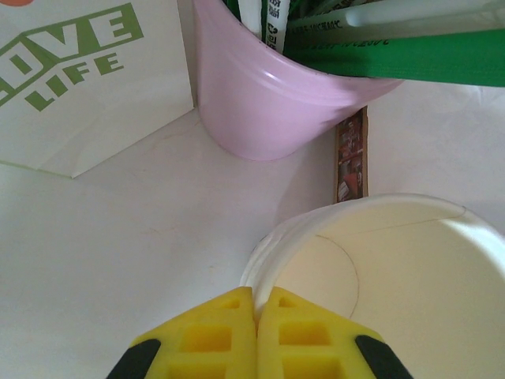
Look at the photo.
Q: Please check if the fingers are aligned to the white paper bag at <93, 71> within 5 cm. Return JSON.
A: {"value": false}
Q: Tell me the distance between the camera and the white paper bag at <93, 71>. Report lengths in centimetres. Return JSON.
A: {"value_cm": 14.1}
